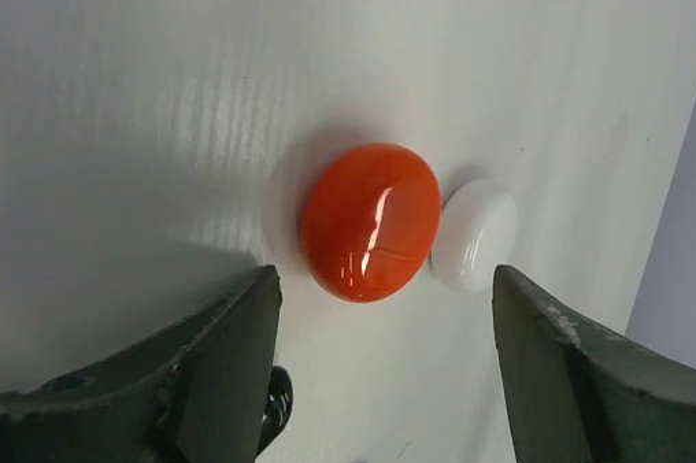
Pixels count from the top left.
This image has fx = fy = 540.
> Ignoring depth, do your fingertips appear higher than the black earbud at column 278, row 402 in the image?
yes
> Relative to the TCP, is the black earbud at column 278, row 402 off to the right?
no
